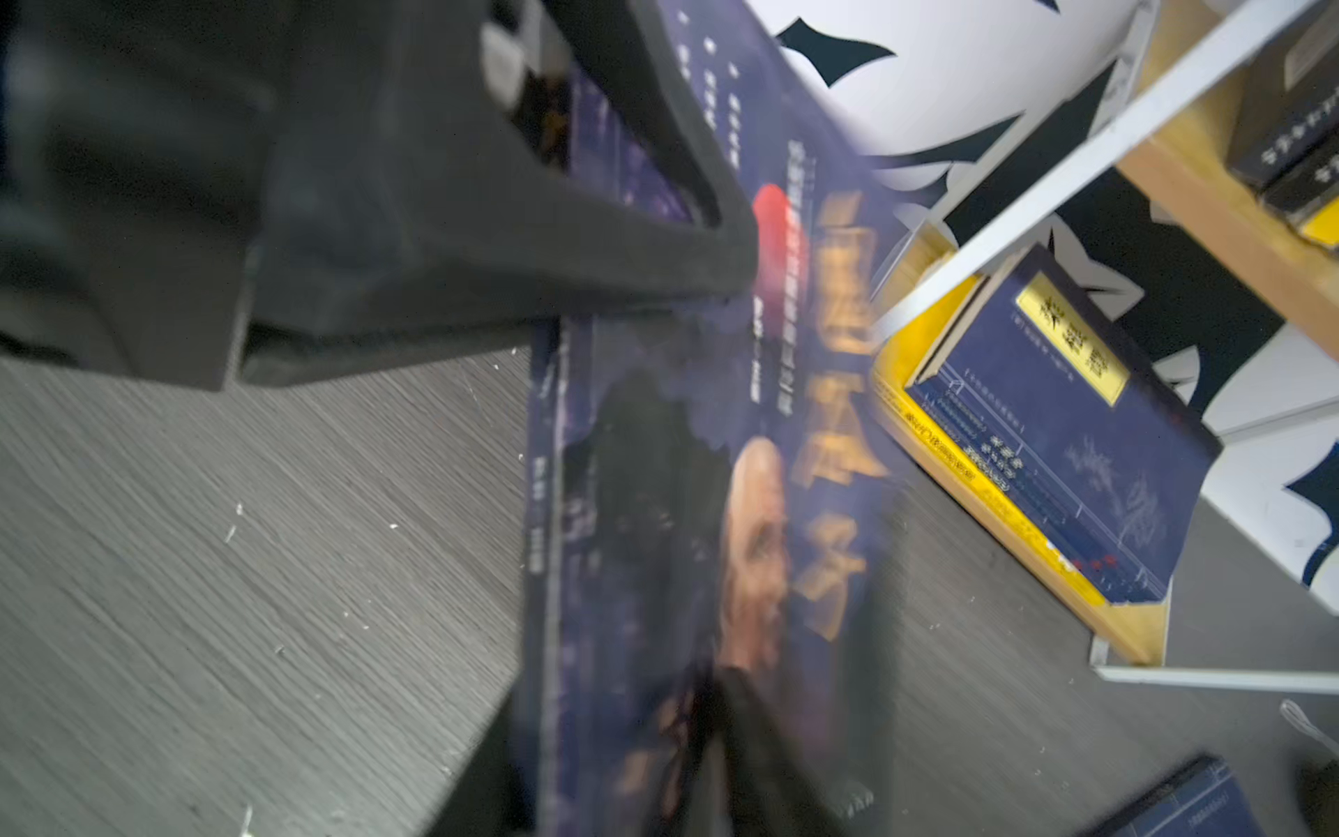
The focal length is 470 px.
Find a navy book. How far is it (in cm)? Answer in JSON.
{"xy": [1188, 789], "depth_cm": 31.7}
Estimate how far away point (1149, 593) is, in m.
0.28
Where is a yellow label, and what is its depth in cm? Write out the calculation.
Position in the image: (1048, 309)
Opposite edges: (1027, 286), (1121, 391)
Apparent size = √((1121 − 1027)² + (391 − 286)²) = 141 px
Actual size ≈ 9.2 cm
Distance from the camera = focal length × actual size ÷ apparent size = 470 × 9.2 ÷ 141 = 30.7 cm
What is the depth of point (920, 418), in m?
0.31
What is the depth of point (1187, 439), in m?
0.32
